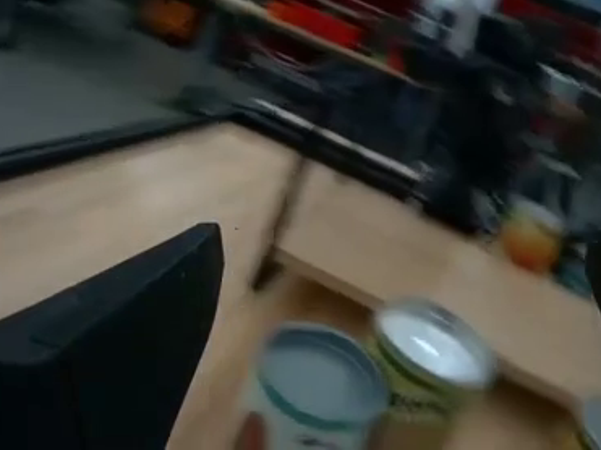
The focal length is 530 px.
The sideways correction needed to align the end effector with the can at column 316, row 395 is 3.4 cm to the left.
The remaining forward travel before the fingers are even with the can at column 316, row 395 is 9.0 cm.
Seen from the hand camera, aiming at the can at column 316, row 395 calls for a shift down.
